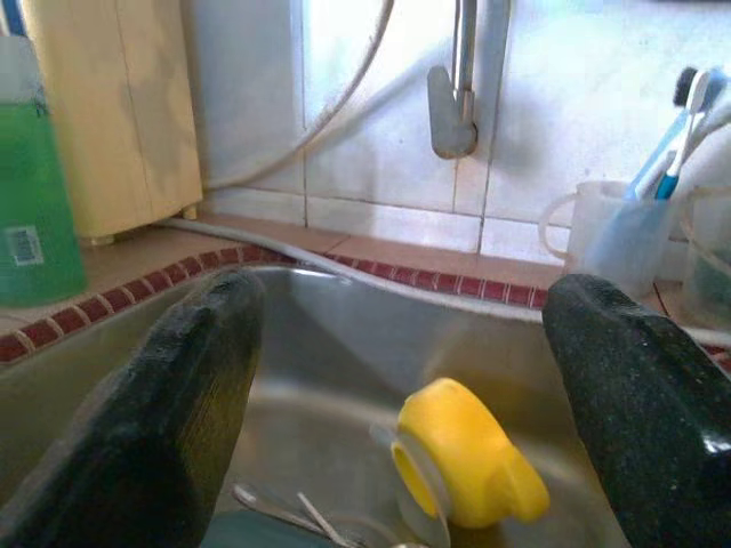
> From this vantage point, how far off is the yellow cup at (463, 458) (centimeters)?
around 29.9 cm
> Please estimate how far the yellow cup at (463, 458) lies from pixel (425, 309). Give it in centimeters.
around 11.9 cm
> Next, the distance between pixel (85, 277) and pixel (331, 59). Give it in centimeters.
around 28.4 cm
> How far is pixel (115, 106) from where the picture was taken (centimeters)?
around 38.1 cm
